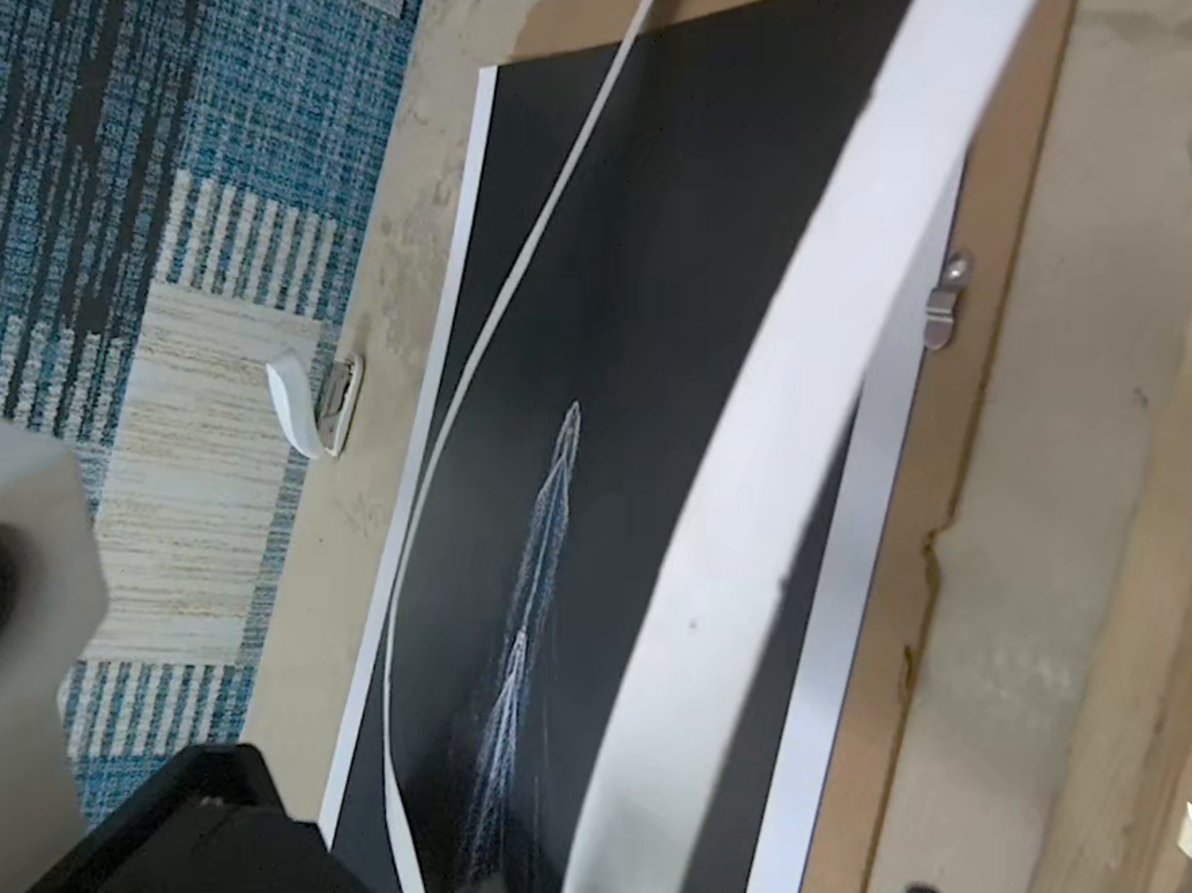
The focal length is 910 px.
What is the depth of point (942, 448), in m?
0.216
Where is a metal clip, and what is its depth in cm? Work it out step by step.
Position in the image: (957, 262)
Edges: (931, 350), (960, 250)
Size in the image = √((960 − 931)² + (350 − 250)²) = 104 px
Real size ≈ 2.4 cm
Distance from the camera = focal length × real size / size in the image = 910 × 2.4 / 104 = 21.0 cm
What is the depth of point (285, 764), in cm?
53.9
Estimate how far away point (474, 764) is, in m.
0.362
